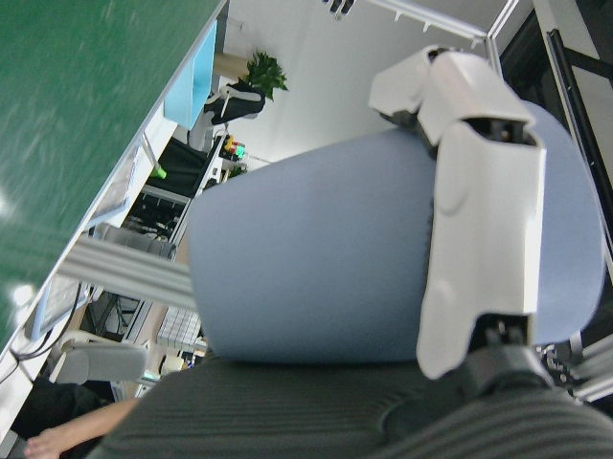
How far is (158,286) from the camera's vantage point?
623mm

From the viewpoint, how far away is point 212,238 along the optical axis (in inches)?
4.54

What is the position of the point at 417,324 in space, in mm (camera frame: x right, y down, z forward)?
(26, 22, 107)

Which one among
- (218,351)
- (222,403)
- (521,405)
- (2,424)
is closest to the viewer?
(521,405)

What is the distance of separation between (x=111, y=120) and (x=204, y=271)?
0.381m

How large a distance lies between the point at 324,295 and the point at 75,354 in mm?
2039

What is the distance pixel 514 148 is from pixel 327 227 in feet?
0.145

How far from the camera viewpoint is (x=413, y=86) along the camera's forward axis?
114 mm

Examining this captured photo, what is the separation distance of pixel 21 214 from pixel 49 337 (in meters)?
0.980

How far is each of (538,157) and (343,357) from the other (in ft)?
0.209

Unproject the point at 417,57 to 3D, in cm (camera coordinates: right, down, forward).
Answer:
(2.8, -4.6, 11.5)

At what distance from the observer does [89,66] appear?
1.193 ft

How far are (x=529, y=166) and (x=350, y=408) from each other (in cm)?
5.8

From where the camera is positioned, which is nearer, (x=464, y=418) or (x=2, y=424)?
(x=464, y=418)

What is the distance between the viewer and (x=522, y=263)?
80 millimetres

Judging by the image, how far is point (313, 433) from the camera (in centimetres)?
7.9

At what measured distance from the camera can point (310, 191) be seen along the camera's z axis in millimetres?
111

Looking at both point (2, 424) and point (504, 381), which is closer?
point (504, 381)

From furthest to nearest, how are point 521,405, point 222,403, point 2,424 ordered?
point 2,424
point 222,403
point 521,405

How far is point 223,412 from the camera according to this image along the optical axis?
0.290 feet

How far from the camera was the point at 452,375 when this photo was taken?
0.079m

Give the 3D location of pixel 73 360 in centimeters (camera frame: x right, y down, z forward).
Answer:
(-97.5, 53.0, 184.2)

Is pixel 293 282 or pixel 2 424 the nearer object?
pixel 293 282
